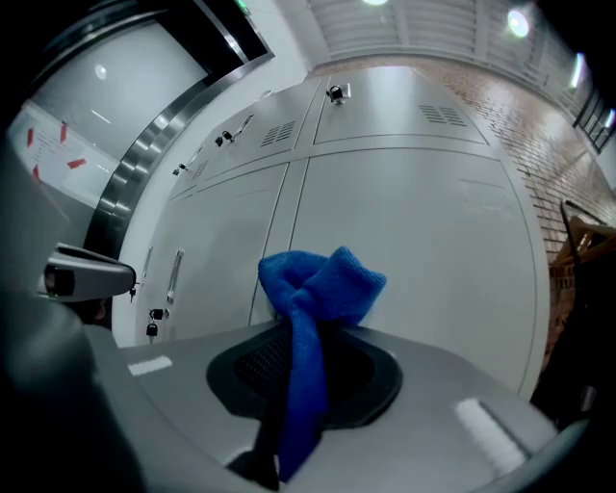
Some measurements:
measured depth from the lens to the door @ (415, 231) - 10.8 centimetres.
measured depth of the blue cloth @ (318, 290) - 9.2 centimetres.
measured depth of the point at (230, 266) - 17.1 centimetres.
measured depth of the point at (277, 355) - 7.7 centimetres.
